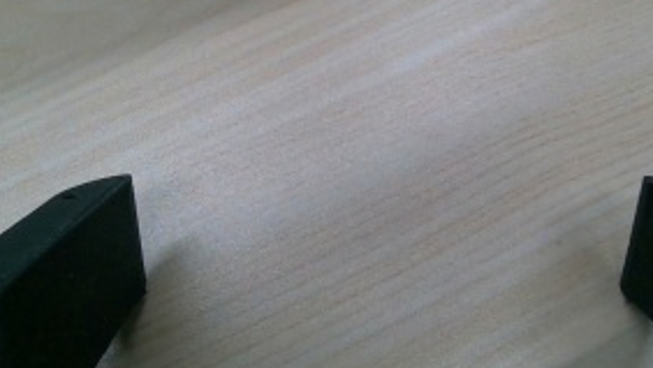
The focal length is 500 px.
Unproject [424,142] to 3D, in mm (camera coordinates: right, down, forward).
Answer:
(30, -13, 153)

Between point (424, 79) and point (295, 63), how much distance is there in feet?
0.142

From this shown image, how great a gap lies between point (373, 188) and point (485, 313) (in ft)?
0.149

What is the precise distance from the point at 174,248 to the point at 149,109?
0.049 metres

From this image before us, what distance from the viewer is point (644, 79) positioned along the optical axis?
161 millimetres

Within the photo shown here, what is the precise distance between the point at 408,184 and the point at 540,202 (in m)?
0.038

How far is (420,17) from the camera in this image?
174mm

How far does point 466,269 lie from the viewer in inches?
5.36

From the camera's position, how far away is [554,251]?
0.451ft

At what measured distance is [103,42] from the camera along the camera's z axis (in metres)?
0.175

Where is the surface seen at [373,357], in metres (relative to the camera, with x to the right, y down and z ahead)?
(0.012, 0.044, 0.128)

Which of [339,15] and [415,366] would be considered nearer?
[415,366]

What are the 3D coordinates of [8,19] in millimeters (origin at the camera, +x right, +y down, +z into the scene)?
(-118, -61, 185)

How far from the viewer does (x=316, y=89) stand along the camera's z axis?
0.163 m

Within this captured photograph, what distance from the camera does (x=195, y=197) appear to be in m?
0.147

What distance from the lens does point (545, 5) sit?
0.577 feet

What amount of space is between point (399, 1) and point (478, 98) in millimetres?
48

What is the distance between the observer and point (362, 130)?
15.5cm
